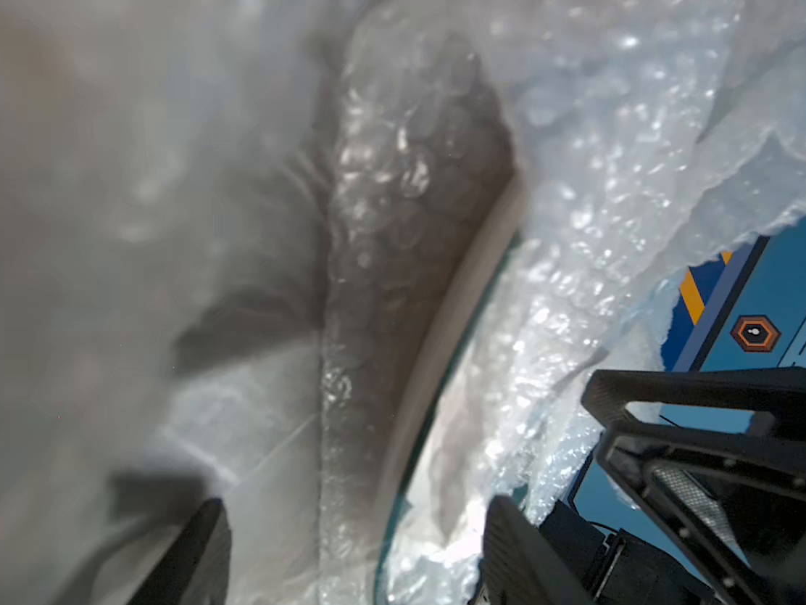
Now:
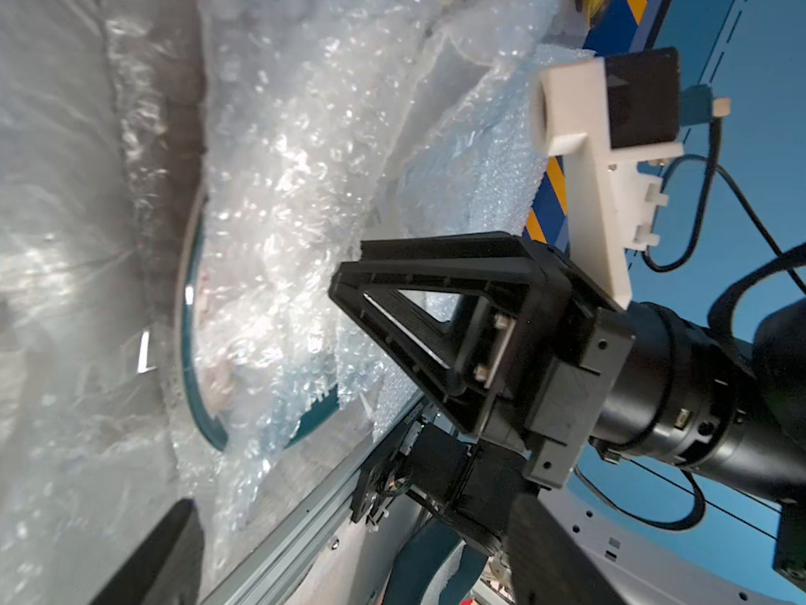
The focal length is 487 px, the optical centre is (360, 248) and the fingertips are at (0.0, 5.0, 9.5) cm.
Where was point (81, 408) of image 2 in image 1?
[241, 592]
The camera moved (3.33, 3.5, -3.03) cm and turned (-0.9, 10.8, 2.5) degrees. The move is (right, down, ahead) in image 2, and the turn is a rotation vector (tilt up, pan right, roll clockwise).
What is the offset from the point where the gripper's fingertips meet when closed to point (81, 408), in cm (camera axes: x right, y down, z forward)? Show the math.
In image 1: (241, 592)
Lens distortion: small
With the camera's turn undone = (241, 592) rotated by (0.9, -10.8, -2.5) degrees = (156, 609)
Parallax in y = 609 − 408 = 201 px
Pixels from centre = 609 − 248 = 361 px
Depth = (focal length × move down − pixels from centre × move ahead) ÷ parallax = (487 × 3.5 − 361 × (-3.03)) ÷ 201 = (1704.5 − (-1093.83)) ÷ 201 = 2798.33 ÷ 201 = 13.9 cm
Right of the camera ≈ -7.9 cm
Down from the camera ≈ 4.3 cm
From the fingertips = (right, down, depth) − fingertips = (-7.9, 4.3, 13.9) − (0.0, 5.0, 9.5) = (-7.9, -0.7, 4.4) cm
Between the fingers? no
